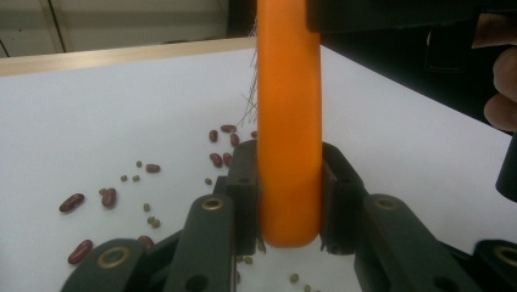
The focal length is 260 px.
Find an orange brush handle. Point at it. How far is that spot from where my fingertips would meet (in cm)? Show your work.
Where the fingertips would meet: pixel (282, 161), depth ≈ 11.2 cm
Orange brush handle: pixel (289, 69), depth ≈ 7.1 cm
Forward = object depth - fingertip depth = 7.1 - 11.2 = -4.1 cm
Right of the fingertips ≈ -0.2 cm
Down from the fingertips ≈ -2.7 cm
Straight-line distance = √(forward² + right² + down²) = √((-4.1)² + (-0.2)² + (-2.7)²) = 4.9 cm
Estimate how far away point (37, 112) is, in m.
0.24
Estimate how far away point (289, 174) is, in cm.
7.8
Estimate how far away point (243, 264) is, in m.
0.17
